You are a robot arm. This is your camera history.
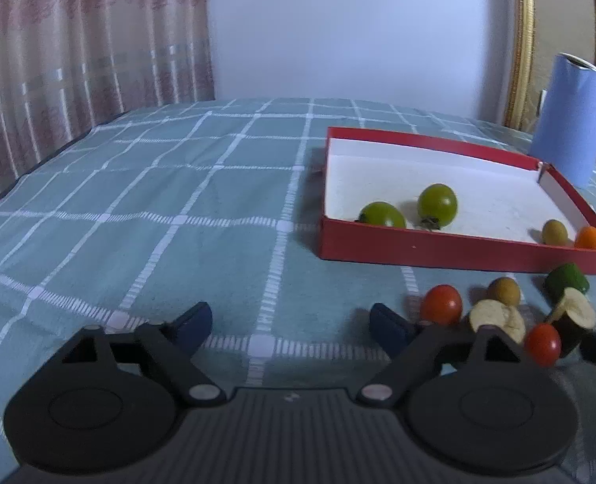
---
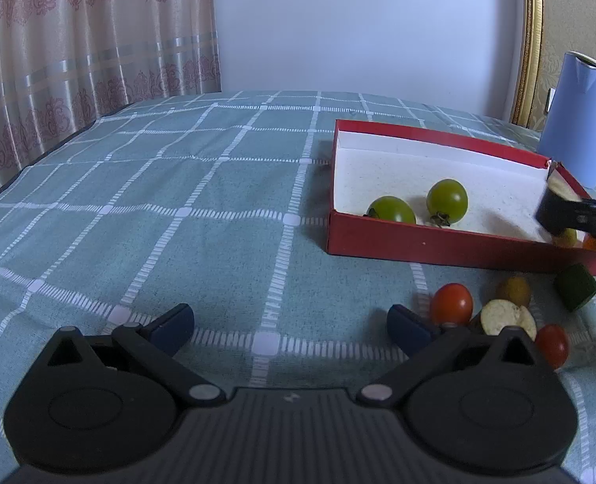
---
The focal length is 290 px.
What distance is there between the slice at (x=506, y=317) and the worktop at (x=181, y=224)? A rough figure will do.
23 centimetres
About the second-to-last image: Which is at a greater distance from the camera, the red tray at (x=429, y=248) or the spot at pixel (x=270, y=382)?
the red tray at (x=429, y=248)
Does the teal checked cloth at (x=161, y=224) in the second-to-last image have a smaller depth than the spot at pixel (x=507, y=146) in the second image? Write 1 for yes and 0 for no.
1
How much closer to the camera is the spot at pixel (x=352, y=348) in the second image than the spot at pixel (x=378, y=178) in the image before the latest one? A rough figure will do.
15 centimetres
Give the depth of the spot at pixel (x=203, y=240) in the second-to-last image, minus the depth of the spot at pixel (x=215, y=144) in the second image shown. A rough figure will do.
-13 centimetres
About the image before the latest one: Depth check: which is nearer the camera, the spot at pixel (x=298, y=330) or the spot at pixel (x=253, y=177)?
the spot at pixel (x=298, y=330)
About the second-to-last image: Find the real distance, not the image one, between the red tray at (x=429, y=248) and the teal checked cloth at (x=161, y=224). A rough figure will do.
21 centimetres
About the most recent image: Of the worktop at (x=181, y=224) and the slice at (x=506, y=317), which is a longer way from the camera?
the worktop
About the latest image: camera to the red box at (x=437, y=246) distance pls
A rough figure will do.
17 centimetres
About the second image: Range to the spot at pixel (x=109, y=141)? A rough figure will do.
38 centimetres
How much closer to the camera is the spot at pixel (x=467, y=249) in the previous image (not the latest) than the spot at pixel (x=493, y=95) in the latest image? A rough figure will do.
63 centimetres
